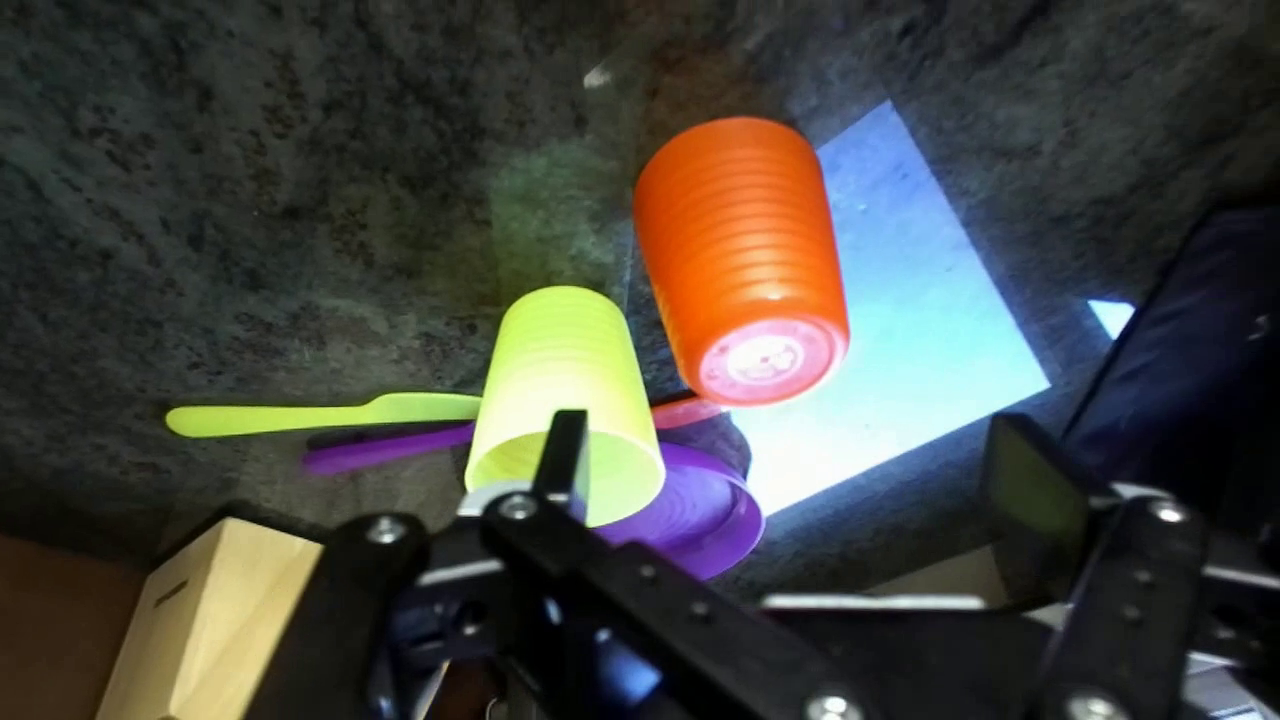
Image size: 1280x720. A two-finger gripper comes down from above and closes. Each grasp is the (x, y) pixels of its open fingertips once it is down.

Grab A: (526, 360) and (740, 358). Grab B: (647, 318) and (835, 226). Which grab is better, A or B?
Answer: B

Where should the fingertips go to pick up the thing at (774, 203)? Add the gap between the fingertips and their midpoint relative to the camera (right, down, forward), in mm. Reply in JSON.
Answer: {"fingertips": [[630, 310], [868, 250]], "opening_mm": 83, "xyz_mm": [35, -28, 250]}

